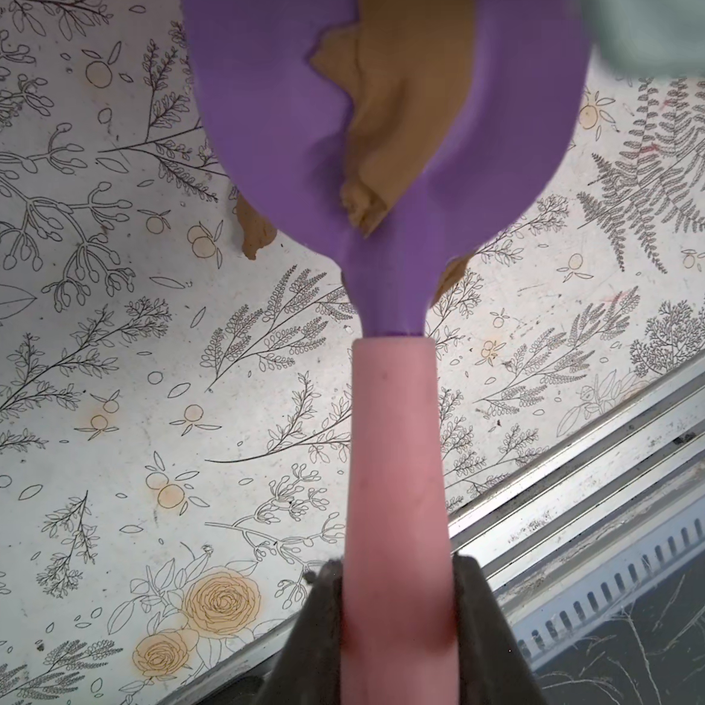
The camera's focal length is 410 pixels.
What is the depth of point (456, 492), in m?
0.24
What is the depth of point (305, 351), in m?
0.20
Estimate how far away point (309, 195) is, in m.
0.08
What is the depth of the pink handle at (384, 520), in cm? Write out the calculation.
Real span ~ 1.9 cm
Opposite edges: (347, 520), (447, 520)
Apparent span = 447 - 347 = 100 px
Depth = focal length * real span / apparent span = 410 * 1.9 / 100 = 7.8 cm
